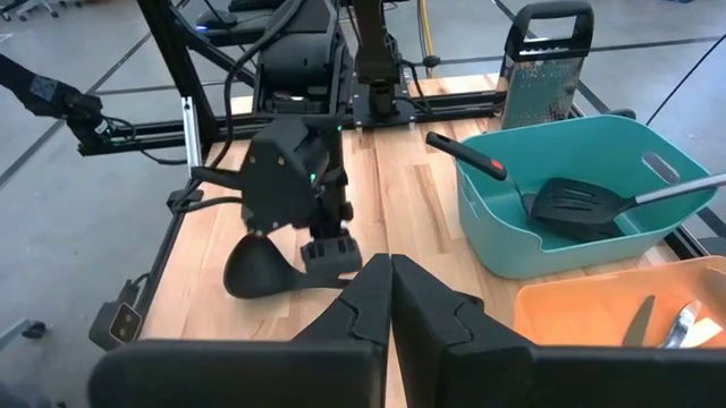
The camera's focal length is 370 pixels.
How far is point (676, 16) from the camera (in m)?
3.120
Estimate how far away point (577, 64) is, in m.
0.558
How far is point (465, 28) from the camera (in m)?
3.328
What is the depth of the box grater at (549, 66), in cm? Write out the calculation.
Real size ≈ 11.8 cm
Edge pixels: (505, 57), (578, 72)
Apparent size = √((578 - 505)² + (72 - 57)²) = 75 px
Distance from the camera = focal length × real size / apparent size = 370 × 11.8 / 75 = 58.2 cm
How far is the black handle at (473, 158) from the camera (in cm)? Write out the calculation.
Real size ≈ 11.5 cm
Edge pixels: (428, 135), (506, 175)
Apparent size = √((506 - 428)² + (175 - 135)²) = 88 px
Distance from the camera = focal length × real size / apparent size = 370 × 11.5 / 88 = 48.4 cm
